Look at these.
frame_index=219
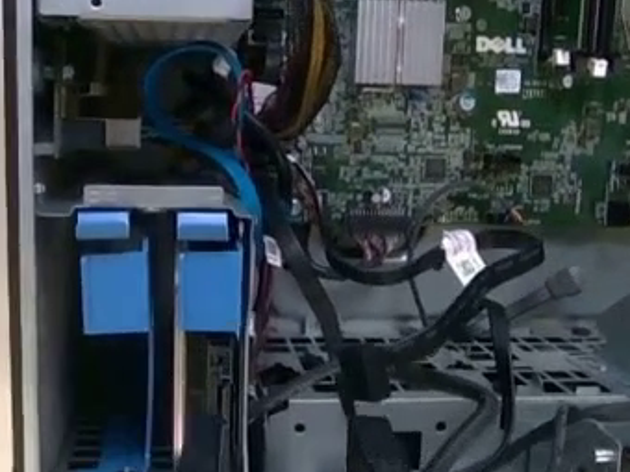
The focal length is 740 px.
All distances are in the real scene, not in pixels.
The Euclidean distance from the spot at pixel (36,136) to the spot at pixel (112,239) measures 41 millimetres.
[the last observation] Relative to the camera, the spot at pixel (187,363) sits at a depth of 243 millimetres.
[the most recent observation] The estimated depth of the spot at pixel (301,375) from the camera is 327 millimetres.
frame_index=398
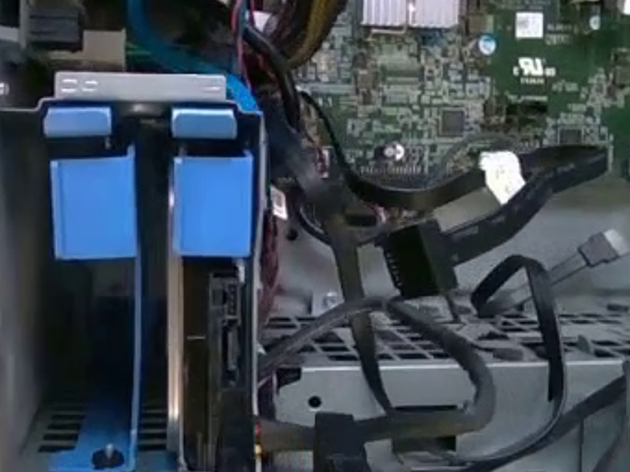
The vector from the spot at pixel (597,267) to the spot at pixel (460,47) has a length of 128 millimetres.
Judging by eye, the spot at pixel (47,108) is 182 millimetres from the camera.
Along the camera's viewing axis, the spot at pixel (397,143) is 340 millimetres out.
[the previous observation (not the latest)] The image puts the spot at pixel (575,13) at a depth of 354 millimetres.
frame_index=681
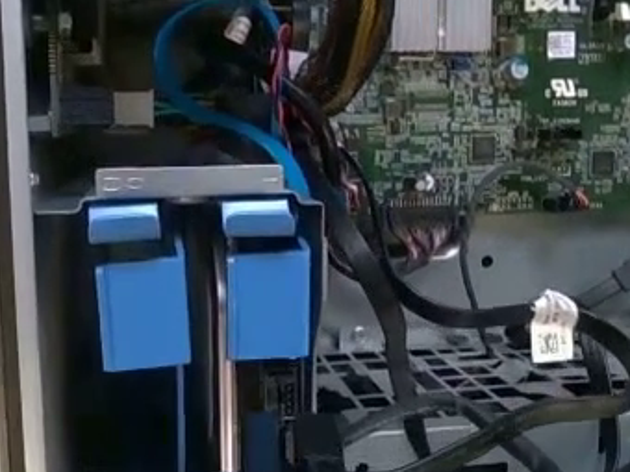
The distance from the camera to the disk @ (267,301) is 177 millimetres.
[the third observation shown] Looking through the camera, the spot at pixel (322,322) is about 337 millimetres away.
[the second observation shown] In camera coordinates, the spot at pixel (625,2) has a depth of 335 millimetres.
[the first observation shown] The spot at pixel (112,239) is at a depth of 229 millimetres.
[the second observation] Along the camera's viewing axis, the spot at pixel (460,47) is 341 millimetres out.
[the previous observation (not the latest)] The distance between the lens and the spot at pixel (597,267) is 375 millimetres.
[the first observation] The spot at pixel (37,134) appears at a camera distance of 226 millimetres.
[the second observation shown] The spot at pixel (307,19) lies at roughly 256 millimetres from the camera.
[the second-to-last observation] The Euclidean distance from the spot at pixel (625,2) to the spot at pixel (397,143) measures 116 millimetres.
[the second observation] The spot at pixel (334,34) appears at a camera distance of 328 millimetres.
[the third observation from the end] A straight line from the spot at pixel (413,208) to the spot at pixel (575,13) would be 118 millimetres long.
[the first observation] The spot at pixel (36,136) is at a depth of 225 millimetres.
